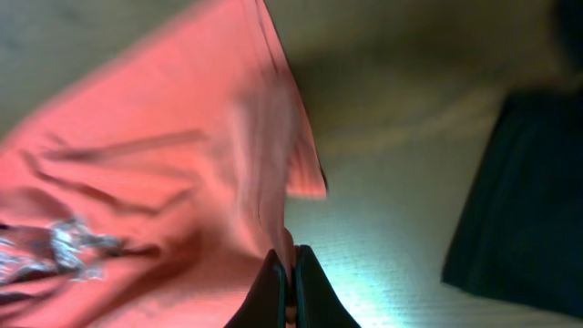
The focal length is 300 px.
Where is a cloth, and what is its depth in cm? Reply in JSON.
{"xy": [515, 260], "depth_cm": 21.3}
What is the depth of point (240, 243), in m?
0.270
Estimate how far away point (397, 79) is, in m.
0.241
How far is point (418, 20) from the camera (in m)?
0.235
